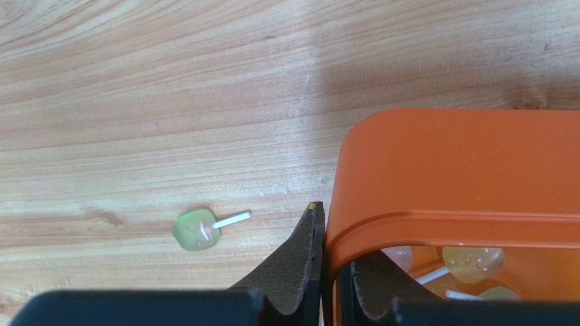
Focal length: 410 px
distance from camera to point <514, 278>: 165 mm
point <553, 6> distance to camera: 147 mm
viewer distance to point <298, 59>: 176 mm
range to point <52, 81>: 206 mm
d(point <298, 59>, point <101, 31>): 89 mm
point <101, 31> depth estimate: 192 mm
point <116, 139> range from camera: 210 mm
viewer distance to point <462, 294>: 172 mm
